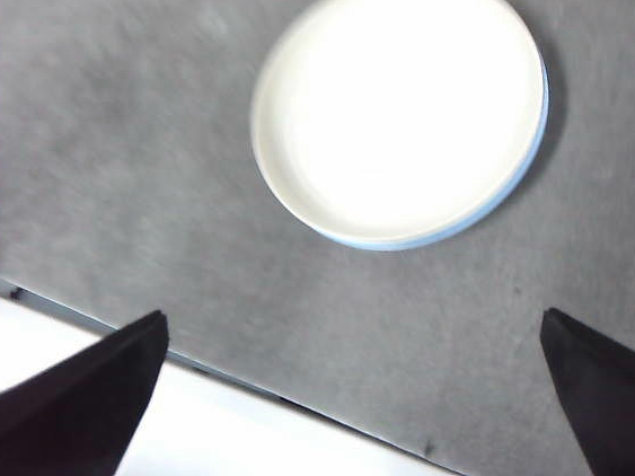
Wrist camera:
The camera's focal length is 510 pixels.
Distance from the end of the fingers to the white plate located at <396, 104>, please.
Around 275 mm, I'd say.

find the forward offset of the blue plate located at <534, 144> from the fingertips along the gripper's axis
Approx. 198 mm.

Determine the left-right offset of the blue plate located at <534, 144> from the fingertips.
Best guess: 109 mm right.

